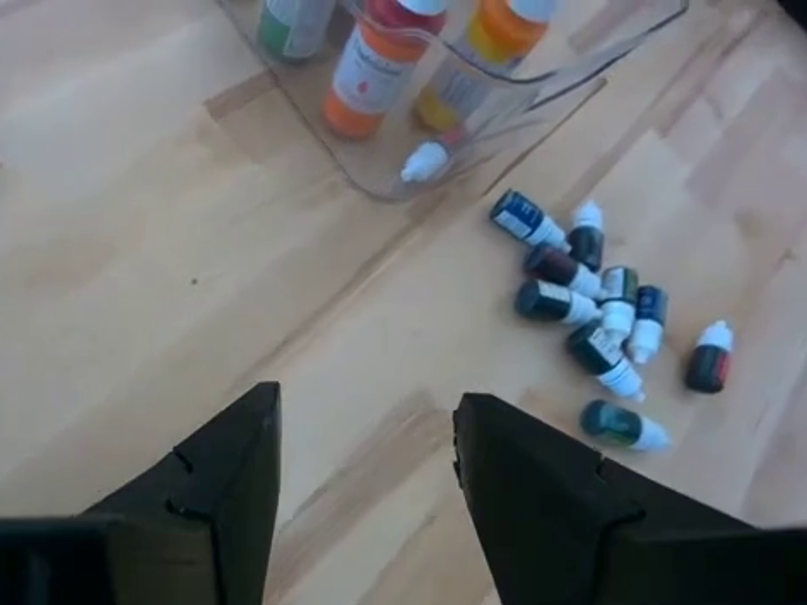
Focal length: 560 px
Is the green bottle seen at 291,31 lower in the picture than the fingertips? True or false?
False

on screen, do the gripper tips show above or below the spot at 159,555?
Above

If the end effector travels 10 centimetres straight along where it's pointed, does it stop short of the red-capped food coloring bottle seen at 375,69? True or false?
True

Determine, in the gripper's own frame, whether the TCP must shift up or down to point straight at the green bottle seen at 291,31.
Up

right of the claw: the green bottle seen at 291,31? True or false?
False

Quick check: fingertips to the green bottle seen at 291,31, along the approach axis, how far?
22.9 centimetres

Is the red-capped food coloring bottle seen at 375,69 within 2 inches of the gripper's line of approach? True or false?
False

